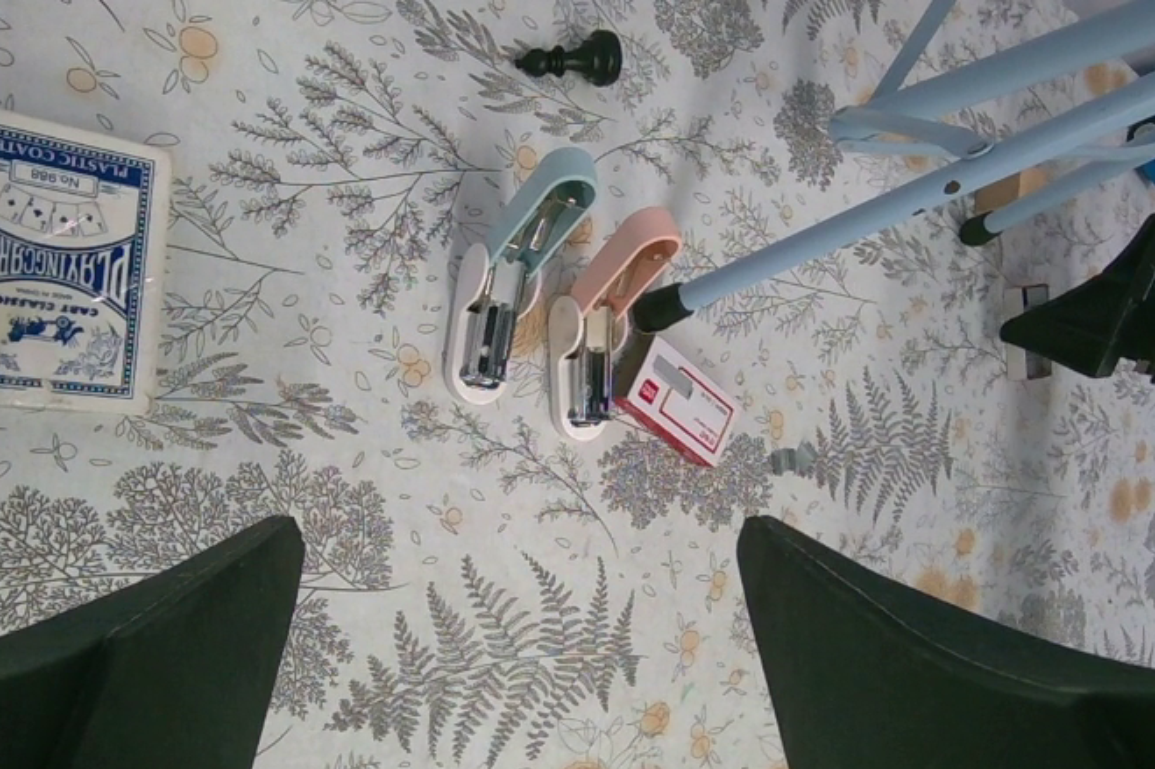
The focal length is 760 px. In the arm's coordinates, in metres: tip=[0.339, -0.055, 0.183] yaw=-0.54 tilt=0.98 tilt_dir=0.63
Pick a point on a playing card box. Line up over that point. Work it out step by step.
Playing card box: pixel (37, 302)
Going straight down, the gripper lands at: (307, 474)
Offset right in the image ~ -0.089 m
Offset up in the image ~ 0.057 m
Image right, in the arm's axes = (cos(yaw), sin(yaw)) = (cos(-0.54), sin(-0.54)) = (0.858, -0.514)
Image up, in the arm's axes = (-sin(yaw), cos(yaw)) = (0.514, 0.858)
Move = offset right * image right + offset up * image up = -0.089 * (0.858, -0.514) + 0.057 * (0.514, 0.858) = (-0.047, 0.095) m
Goal = tip + move = (0.339, -0.055) + (-0.047, 0.095) = (0.292, 0.040) m
Distance to move = sqrt((-0.047)**2 + 0.095**2) = 0.106 m
Lined up before moving (within 0.02 m)? 0.106 >= 0.02, so no
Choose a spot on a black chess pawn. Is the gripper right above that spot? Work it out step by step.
Black chess pawn: pixel (595, 60)
Going straight down, the gripper lands at: (307, 474)
Offset right in the image ~ 0.121 m
Offset up in the image ~ 0.185 m
Image right, in the arm's axes = (cos(yaw), sin(yaw)) = (cos(-0.54), sin(-0.54)) = (0.858, -0.514)
Image up, in the arm's axes = (-sin(yaw), cos(yaw)) = (0.514, 0.858)
Move = offset right * image right + offset up * image up = 0.121 * (0.858, -0.514) + 0.185 * (0.514, 0.858) = (0.199, 0.097) m
Goal = tip + move = (0.339, -0.055) + (0.199, 0.097) = (0.538, 0.042) m
Distance to move = sqrt(0.199**2 + 0.097**2) = 0.221 m
Lined up (within 0.02 m)? 0.221 >= 0.02, so no
